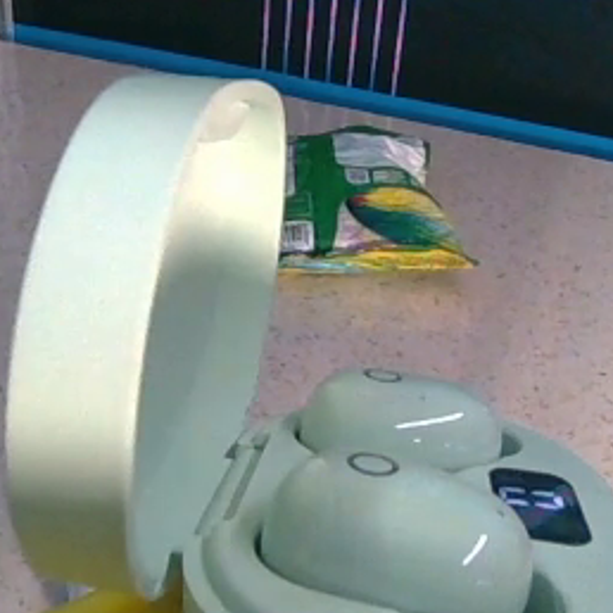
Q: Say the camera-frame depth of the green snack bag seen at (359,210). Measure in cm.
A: ~45.1 centimeters
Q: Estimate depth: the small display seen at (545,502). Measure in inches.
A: ~3.3 inches
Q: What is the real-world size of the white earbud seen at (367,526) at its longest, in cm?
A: ~2.0 centimeters
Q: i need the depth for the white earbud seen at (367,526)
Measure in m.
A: ~0.065 meters
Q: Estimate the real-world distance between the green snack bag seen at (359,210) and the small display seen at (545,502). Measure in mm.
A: ~373 millimeters
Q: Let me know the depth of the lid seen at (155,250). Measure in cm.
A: ~5.5 centimeters
